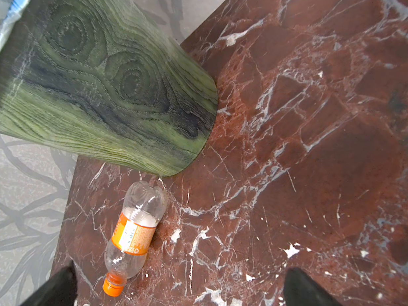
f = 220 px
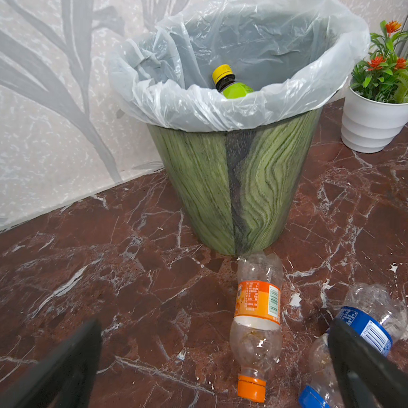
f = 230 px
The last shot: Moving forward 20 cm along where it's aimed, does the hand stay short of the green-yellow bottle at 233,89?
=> Yes.
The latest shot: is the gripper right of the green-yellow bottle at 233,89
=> No.
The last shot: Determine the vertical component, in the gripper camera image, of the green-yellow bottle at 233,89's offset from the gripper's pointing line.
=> Up by 7.7 cm.
